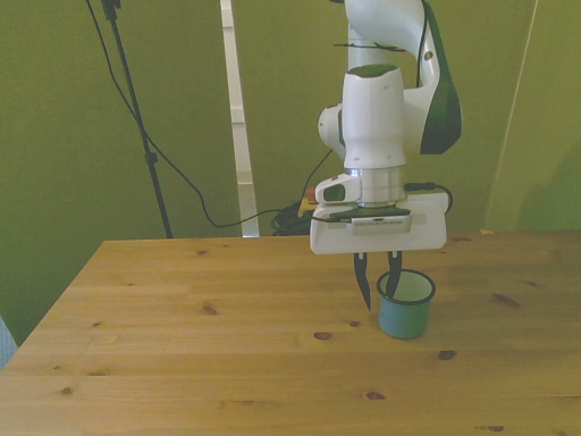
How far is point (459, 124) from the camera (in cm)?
64.9
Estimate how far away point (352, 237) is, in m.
0.661
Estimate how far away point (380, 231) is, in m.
0.653
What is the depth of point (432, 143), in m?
0.658
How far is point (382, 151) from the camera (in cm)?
59.4
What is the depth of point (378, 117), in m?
0.576
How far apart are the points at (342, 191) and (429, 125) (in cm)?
16.2
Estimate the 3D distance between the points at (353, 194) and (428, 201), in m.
0.109
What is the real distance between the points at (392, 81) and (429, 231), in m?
0.211
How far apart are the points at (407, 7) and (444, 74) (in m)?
0.128
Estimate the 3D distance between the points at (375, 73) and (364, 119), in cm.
5.8
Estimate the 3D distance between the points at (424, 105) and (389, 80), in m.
0.098
